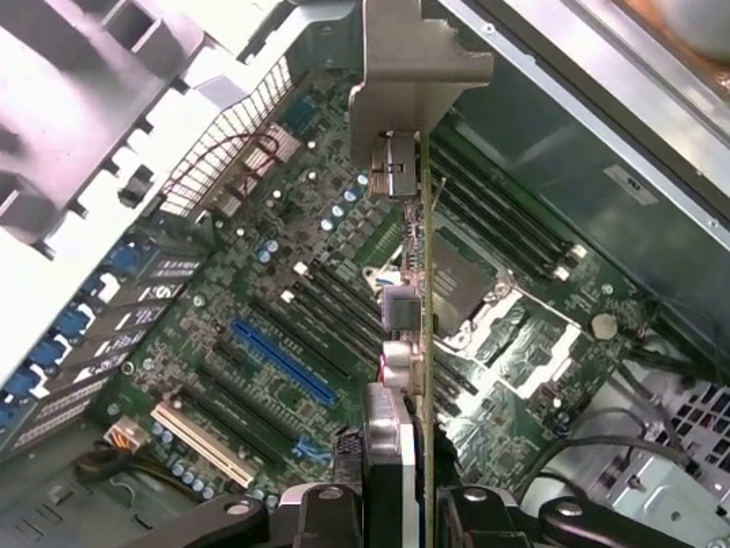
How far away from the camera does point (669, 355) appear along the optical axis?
1.349 ft

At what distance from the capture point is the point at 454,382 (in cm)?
38.9

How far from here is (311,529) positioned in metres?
0.092

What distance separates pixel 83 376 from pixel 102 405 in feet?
0.241

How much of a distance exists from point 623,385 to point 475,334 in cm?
12.6

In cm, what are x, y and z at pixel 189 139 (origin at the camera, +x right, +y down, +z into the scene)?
(-7.7, -5.9, 23.7)

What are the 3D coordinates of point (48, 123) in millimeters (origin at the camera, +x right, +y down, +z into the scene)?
(-233, -111, 396)

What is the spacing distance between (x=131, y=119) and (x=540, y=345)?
1.131 feet

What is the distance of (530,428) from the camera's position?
15.50 inches

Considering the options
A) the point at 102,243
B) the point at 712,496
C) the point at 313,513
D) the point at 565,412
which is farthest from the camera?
the point at 565,412

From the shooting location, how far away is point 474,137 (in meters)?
0.388

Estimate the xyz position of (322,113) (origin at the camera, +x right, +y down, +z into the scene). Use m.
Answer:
(-0.031, -0.115, 0.389)

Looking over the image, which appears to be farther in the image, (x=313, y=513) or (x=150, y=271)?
(x=150, y=271)

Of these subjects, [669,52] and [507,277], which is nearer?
[507,277]

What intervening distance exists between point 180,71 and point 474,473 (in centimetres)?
37.0

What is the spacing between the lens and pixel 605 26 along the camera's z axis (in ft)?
1.364

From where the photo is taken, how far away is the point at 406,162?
0.140 m

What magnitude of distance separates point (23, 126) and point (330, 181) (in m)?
0.230

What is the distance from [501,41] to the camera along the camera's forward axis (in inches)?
9.58

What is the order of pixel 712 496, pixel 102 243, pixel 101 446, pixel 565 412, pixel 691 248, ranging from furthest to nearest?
pixel 565 412 → pixel 101 446 → pixel 712 496 → pixel 691 248 → pixel 102 243

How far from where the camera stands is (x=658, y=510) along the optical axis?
31.6 centimetres

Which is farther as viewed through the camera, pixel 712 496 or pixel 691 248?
pixel 712 496

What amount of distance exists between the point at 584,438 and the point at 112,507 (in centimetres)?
32.1
